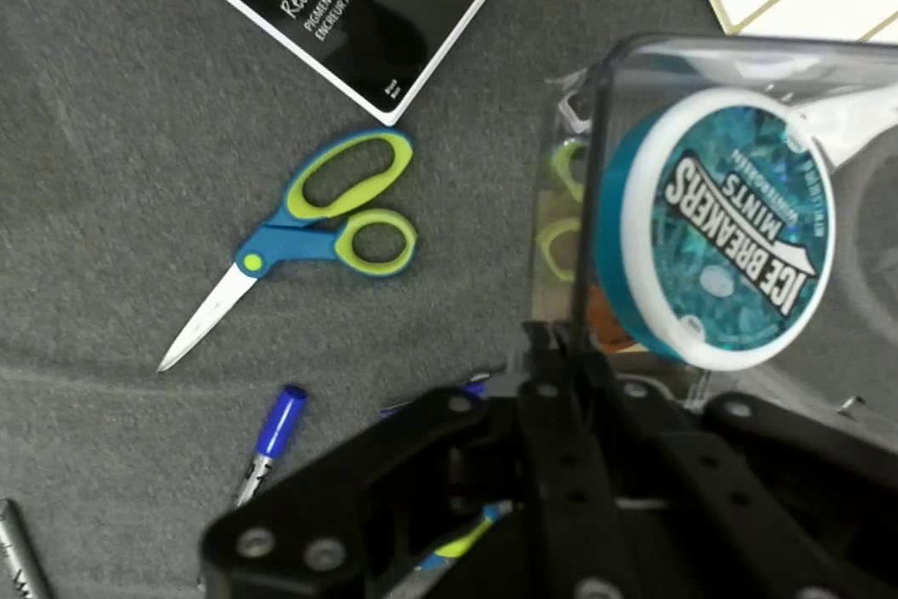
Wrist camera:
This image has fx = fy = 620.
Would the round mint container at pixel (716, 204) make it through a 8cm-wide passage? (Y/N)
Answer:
Y
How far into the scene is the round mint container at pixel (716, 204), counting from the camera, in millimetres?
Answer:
153mm
